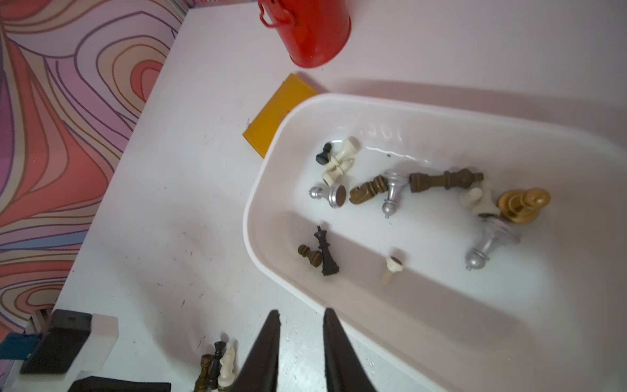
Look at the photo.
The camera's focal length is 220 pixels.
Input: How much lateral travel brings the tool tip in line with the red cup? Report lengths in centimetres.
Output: I'd say 0.9 cm right.
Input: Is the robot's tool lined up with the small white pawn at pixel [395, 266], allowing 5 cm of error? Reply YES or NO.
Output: NO
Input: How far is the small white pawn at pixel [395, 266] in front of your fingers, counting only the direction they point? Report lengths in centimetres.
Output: 8.9 cm along the approach axis.
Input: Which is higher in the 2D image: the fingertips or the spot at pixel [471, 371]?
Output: In the 2D image, the fingertips appear higher than the spot at pixel [471, 371].
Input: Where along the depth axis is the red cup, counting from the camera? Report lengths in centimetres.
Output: The red cup sits about 26.3 cm away.
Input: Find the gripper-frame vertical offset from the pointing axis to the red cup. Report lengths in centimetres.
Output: Roughly 14.2 cm up.
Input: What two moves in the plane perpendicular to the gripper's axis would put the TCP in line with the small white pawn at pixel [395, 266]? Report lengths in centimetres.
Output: It's 8.3 cm right and 5.4 cm down.
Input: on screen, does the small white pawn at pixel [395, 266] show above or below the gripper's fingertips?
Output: The small white pawn at pixel [395, 266] appears above the gripper's fingertips in the picture.
